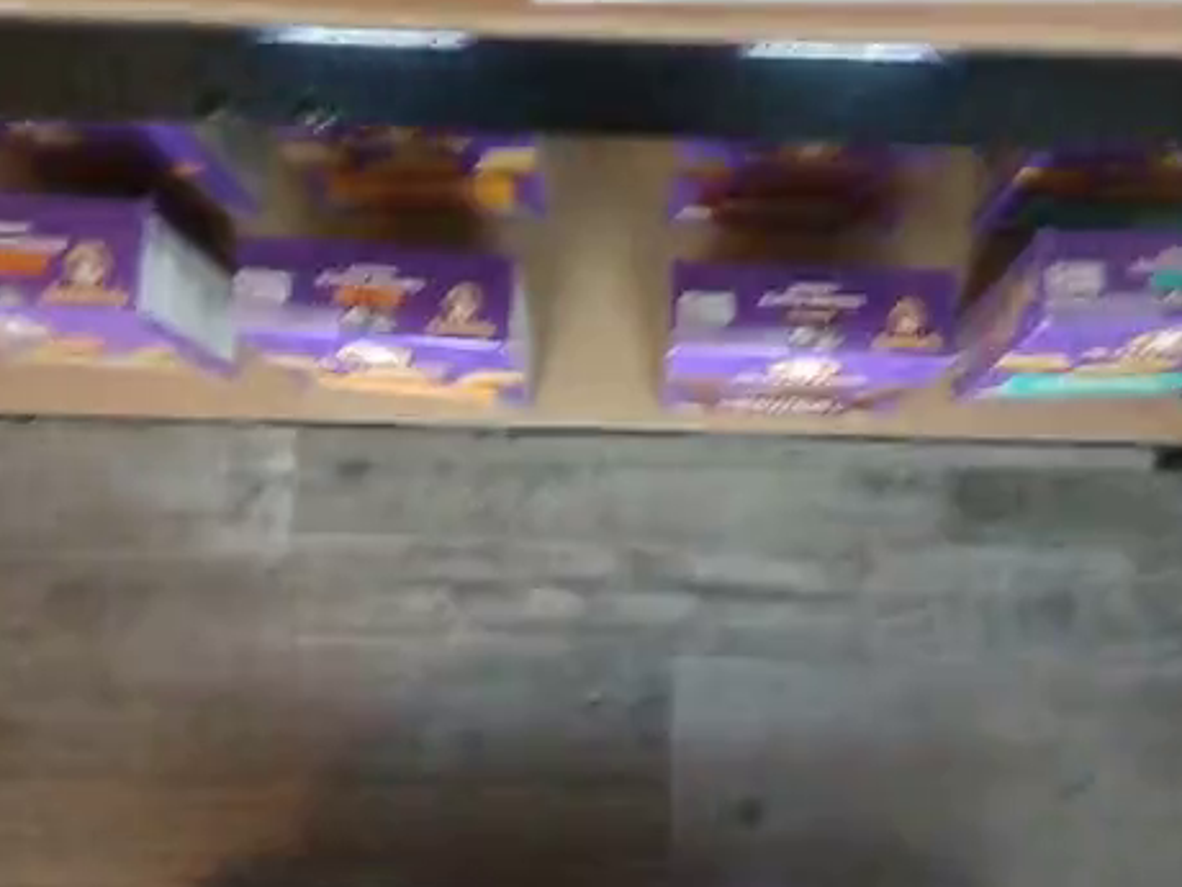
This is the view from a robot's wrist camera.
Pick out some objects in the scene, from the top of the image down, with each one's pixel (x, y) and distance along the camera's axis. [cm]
1. purple snack box: [358, 165]; 87.1 cm
2. purple snack box: [818, 186]; 86.9 cm
3. purple snack box: [340, 314]; 75.0 cm
4. purple snack box: [746, 338]; 74.6 cm

